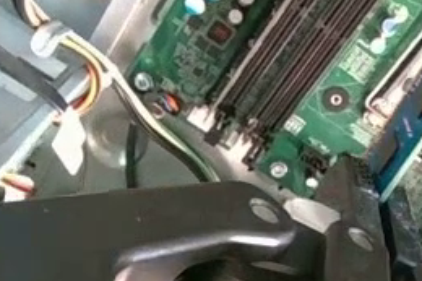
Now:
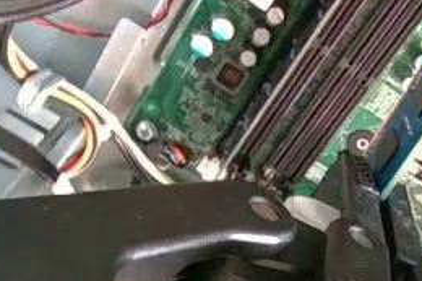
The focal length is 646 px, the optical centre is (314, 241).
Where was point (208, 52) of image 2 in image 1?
[200, 11]
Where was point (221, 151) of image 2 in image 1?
[209, 100]
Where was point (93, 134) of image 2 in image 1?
[96, 79]
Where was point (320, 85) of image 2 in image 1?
[299, 43]
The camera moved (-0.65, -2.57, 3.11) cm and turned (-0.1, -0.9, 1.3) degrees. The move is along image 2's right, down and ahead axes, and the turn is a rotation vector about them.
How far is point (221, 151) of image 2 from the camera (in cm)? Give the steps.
In image 1: (209, 100)
Lens distortion: small
Corrected for the turn = (209, 100) rotated by (0.1, 0.9, -1.3) degrees = (216, 101)
Parallax in y = 101 - 151 = -50 px
Pixels from centre = 101 - 241 = -140 px
Depth = (focal length * move down - pixels from centre * move ahead) / parallax = (646 * (-2.57) - (-140) * 3.11) / (-50) = (-1660.22 - (-435.4)) / (-50) = -1224.82 / (-50) = 24.5 cm
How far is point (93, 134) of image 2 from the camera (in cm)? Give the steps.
In image 1: (96, 79)
Lens distortion: small
Corrected for the turn = (96, 79) rotated by (0.1, 0.9, -1.3) degrees = (104, 83)
Parallax in y = 83 - 134 = -51 px
Pixels from centre = 83 - 241 = -158 px
Depth = (focal length * move down - pixels from centre * move ahead) / parallax = (646 * (-2.57) - (-158) * 3.11) / (-51) = (-1660.22 - (-491.38)) / (-51) = -1168.84 / (-51) = 22.9 cm
